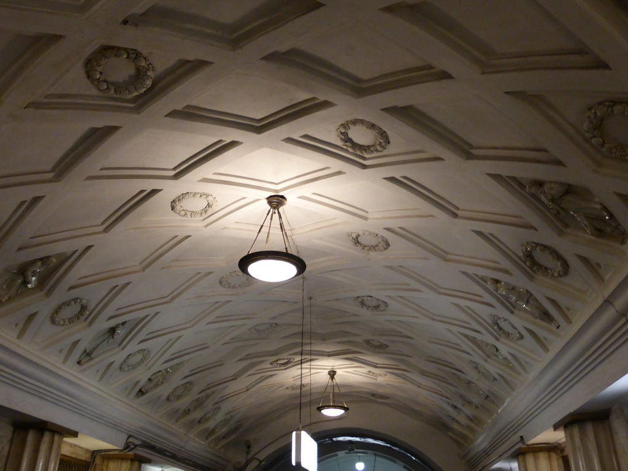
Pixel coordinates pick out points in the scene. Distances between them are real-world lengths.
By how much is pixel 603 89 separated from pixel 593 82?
100mm

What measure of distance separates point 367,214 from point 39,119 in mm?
3762

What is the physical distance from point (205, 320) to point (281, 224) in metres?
3.43

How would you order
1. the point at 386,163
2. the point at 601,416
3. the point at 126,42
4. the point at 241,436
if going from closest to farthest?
the point at 126,42 < the point at 386,163 < the point at 601,416 < the point at 241,436

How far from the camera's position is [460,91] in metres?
4.64

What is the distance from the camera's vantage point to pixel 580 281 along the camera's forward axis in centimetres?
647

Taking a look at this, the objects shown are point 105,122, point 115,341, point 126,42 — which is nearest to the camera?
point 126,42

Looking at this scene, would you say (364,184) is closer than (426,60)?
No

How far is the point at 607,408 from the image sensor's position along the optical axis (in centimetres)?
734

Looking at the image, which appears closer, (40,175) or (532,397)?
(40,175)

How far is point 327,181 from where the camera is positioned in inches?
248

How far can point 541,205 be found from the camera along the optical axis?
579 cm

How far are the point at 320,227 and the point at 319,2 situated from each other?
3755 mm

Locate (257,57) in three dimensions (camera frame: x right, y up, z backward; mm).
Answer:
(-432, 1357, -4449)

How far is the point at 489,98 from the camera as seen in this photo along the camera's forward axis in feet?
15.2

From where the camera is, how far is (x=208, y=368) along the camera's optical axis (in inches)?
474

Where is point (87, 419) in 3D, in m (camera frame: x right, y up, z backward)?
(-3.64, -2.96, -9.39)

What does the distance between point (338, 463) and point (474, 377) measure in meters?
14.1

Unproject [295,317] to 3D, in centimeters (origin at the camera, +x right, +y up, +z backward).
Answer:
(-35, -151, -1079)

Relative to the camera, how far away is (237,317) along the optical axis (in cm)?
1012

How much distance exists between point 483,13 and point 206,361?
368 inches

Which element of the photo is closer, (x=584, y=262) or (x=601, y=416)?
(x=584, y=262)

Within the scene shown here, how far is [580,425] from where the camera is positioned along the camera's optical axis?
7816 mm
